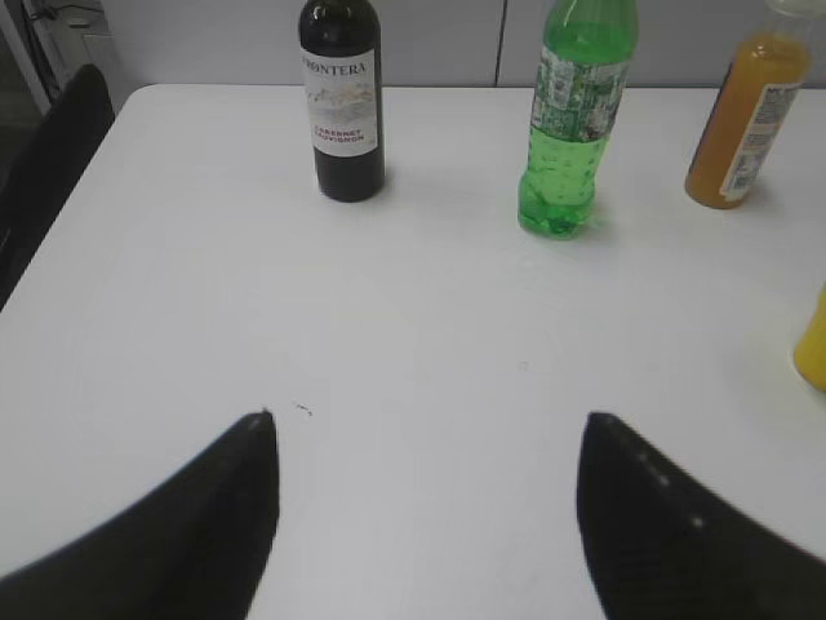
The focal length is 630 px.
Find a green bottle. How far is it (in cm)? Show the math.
Position in the image: (563, 129)
Edges: (533, 109), (613, 121)
Span in pixels = √((613 − 533)² + (121 − 109)²) = 81 px
Actual span ≈ 5.6 cm
Distance = focal length × actual span ÷ span in pixels = 630 × 5.6 ÷ 81 = 43.6 cm
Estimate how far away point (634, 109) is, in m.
0.665
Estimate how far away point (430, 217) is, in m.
0.537
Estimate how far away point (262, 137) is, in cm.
61.3
